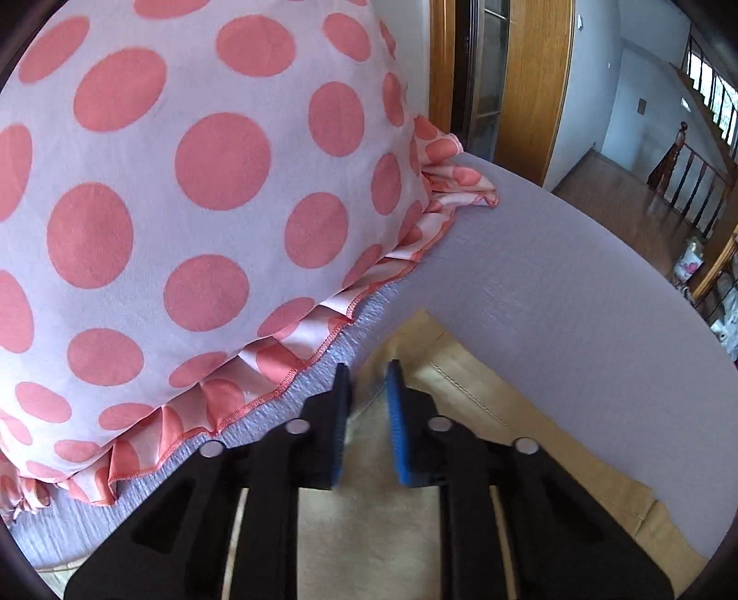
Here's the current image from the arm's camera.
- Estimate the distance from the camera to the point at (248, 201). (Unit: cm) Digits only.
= 7.8
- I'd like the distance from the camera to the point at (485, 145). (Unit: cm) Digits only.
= 117.4
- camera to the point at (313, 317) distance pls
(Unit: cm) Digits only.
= 11.9
